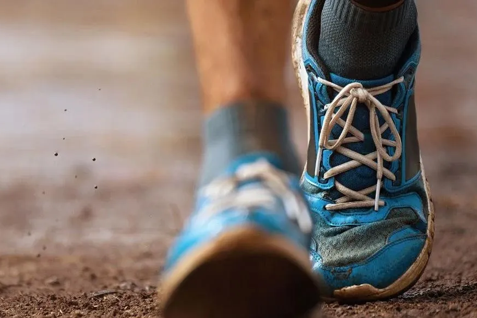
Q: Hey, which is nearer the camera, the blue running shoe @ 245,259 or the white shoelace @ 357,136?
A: The blue running shoe.
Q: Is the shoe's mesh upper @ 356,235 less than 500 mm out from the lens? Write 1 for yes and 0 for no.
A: 0
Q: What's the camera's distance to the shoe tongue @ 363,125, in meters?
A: ~1.128 m.
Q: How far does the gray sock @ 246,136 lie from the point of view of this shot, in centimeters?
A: ~92.0 cm.
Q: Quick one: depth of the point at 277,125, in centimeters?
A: ~92.5 cm.
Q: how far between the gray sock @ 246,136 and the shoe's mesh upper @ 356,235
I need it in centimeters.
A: ~24.6 cm.
